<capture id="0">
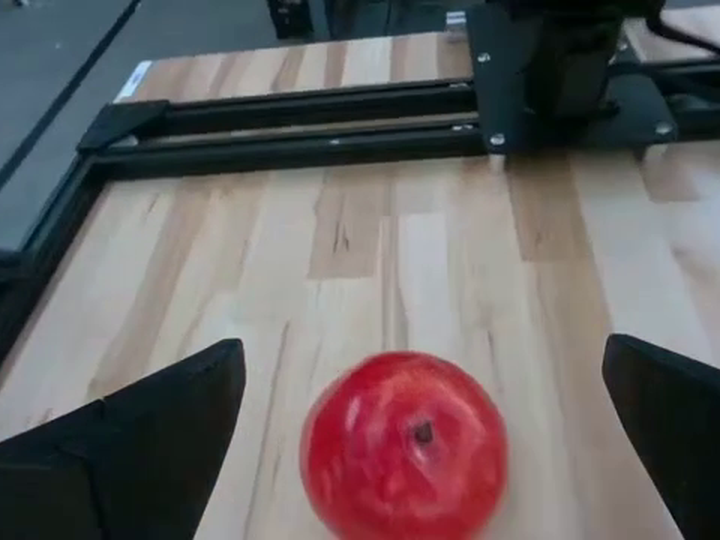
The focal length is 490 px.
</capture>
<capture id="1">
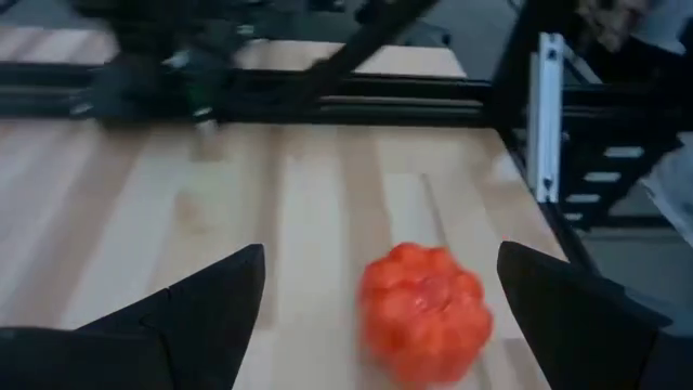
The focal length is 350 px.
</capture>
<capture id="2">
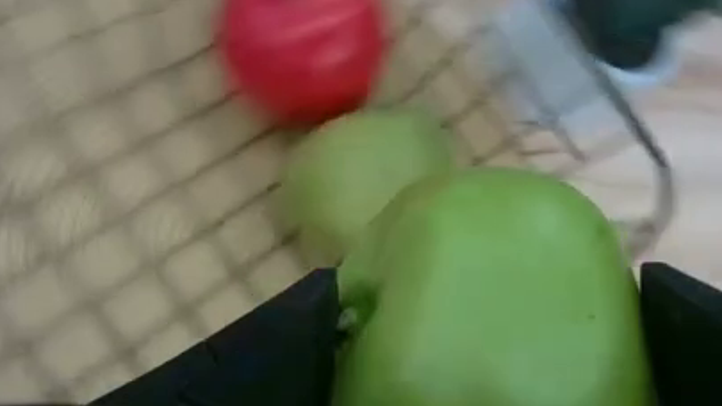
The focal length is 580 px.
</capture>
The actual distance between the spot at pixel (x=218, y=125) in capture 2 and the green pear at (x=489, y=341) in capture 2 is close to 24.0 cm.
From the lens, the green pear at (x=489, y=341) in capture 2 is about 8.5 cm away.
